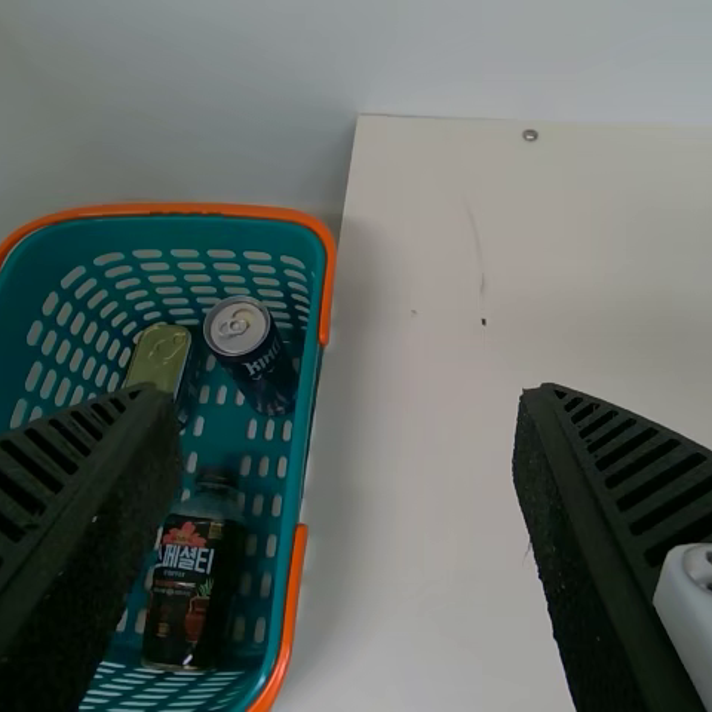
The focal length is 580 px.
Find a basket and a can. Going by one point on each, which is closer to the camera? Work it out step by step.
Basket: pixel (88, 275), depth ≈ 52.6 cm
Can: pixel (241, 333), depth ≈ 46.6 cm
Compare the depths: 46.6 < 52.6
Closer: can
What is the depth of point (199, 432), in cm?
59.5
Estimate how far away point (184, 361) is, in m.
0.57
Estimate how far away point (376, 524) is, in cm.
41.4
